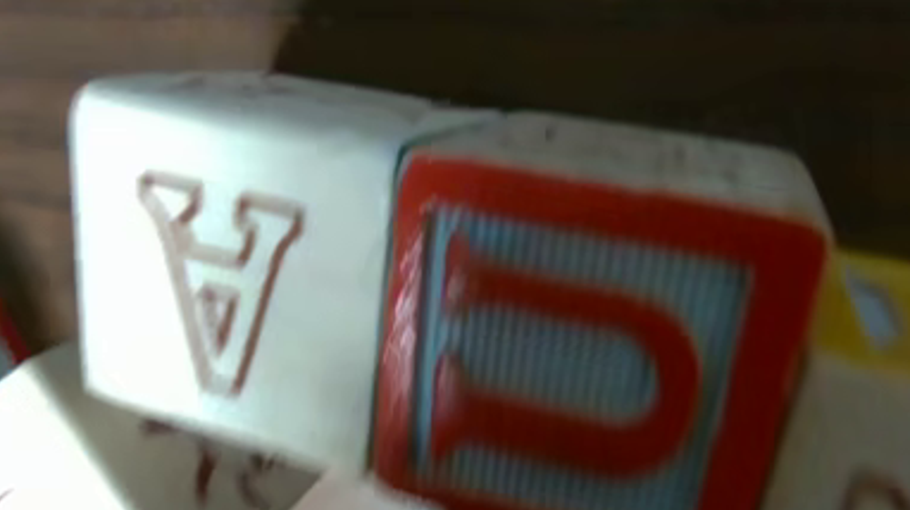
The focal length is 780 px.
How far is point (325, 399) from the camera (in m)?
0.064
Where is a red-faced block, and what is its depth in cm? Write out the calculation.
Pixel: (608, 246)
Edges: (388, 298), (791, 374)
Apparent span = √((791 − 388)² + (374 − 298)²) = 410 px
Physical span ≈ 2.9 cm
Distance from the camera = focal length × physical span / apparent span = 780 × 2.9 / 410 = 5.5 cm
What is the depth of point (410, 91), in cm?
8.5
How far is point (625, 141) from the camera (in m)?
0.068
